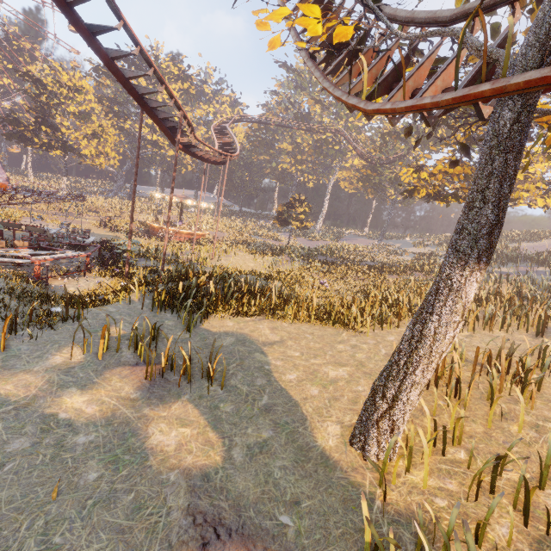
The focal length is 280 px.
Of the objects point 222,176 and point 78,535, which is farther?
point 222,176

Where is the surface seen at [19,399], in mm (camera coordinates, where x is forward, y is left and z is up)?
(5711, 5309, -2561)

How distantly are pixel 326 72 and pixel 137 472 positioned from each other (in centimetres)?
1156

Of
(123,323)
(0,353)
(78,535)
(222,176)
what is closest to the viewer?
(78,535)

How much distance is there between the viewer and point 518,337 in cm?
1111

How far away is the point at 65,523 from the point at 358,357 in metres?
7.99

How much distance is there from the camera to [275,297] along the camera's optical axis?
1441 cm

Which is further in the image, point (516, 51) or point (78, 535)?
point (516, 51)

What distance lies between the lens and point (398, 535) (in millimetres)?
4047

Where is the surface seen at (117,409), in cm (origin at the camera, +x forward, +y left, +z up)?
(600, 344, -292)

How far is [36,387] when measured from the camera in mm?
6098

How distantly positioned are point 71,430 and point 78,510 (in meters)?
1.73

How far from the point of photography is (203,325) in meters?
10.7

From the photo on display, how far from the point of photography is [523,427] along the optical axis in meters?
6.22

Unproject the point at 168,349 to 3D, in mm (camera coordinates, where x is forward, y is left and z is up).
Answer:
(7844, 3052, -2120)

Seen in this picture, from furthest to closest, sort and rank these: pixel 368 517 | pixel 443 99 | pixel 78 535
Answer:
pixel 443 99 > pixel 78 535 > pixel 368 517

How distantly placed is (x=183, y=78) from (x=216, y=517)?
2738 inches

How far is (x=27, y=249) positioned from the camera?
1525 cm

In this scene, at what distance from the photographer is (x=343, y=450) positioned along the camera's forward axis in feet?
18.1

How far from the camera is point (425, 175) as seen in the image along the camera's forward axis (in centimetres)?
2219

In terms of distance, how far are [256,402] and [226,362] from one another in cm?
202

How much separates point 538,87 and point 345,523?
6.46 metres

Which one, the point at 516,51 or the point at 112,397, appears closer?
the point at 112,397
